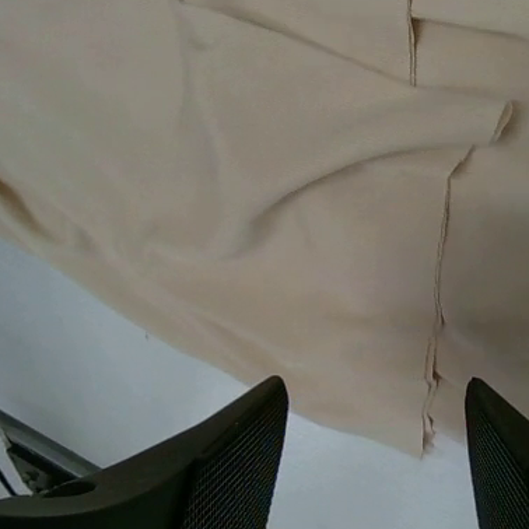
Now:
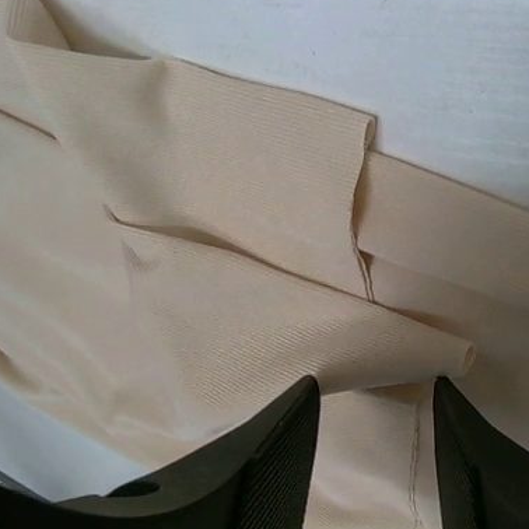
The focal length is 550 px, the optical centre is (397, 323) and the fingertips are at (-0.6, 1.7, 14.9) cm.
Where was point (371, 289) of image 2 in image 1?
[414, 68]
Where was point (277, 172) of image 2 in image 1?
out of view
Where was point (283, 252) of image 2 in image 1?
[334, 31]
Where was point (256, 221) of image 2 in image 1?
[313, 1]
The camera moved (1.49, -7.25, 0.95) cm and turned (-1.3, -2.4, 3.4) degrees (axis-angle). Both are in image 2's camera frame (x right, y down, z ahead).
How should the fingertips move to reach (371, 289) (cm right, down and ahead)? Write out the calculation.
Same point in image 1: (414, 68)
Lens distortion: small
With the camera's turn undone = (414, 68) rotated by (1.3, 2.4, -3.4) degrees = (422, 51)
Parallax in y = 51 − 289 = -238 px
Pixels from centre = 51 − 323 = -272 px
Depth = (focal length × move down − pixels from centre × move ahead) ÷ parallax = (550 × (-7.25) − (-272) × 0.95) ÷ (-238) = (-3987.5 − (-258.4)) ÷ (-238) = -3729.1 ÷ (-238) = 15.7 cm
Right of the camera = (x − centre x) × depth ÷ focal length = (371 − 397) × 15.7 ÷ 550 = -0.7 cm
Down from the camera = (y − centre y) × depth ÷ focal length = (289 − 323) × 15.7 ÷ 550 = -1.0 cm
From the fingertips = (right, down, depth) − fingertips = (-0.7, -1.0, 15.7) − (-0.6, 1.7, 14.9) = (-0.1, -2.7, 0.8) cm
Is that point where the fingertips would close? no
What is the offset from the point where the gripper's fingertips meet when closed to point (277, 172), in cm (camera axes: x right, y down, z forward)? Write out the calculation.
Same point in image 1: out of view, so can't triangulate
Estimated depth ≈ 14.5 cm
Right of the camera = (x − centre x) × depth ÷ focal length = (277 − 397) × 14.5 ÷ 550 = -3.2 cm
Down from the camera = (y − centre y) × depth ÷ focal length = (172 − 323) × 14.5 ÷ 550 = -4.0 cm
From the fingertips = (right, down, depth) − fingertips = (-3.2, -4.0, 14.5) − (-0.6, 1.7, 14.9) = (-2.6, -5.7, -0.4) cm
Is that point where the fingertips would close? no
